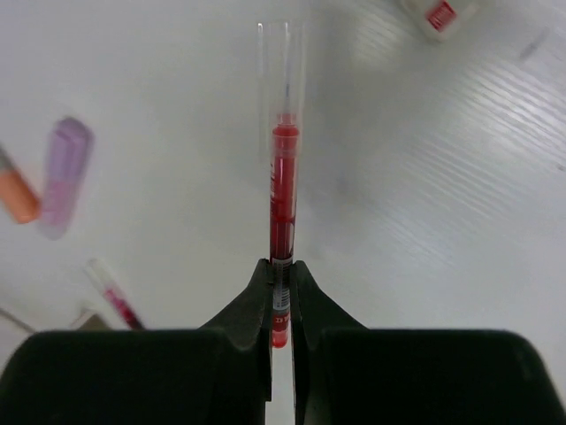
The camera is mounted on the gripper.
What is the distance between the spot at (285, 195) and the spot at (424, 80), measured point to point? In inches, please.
3.8 inches
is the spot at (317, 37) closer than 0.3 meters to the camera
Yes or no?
yes
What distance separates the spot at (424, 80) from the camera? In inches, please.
6.5 inches
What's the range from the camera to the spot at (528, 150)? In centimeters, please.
16.4 centimeters
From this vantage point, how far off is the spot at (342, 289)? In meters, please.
0.239 meters
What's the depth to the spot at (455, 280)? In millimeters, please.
209 millimeters
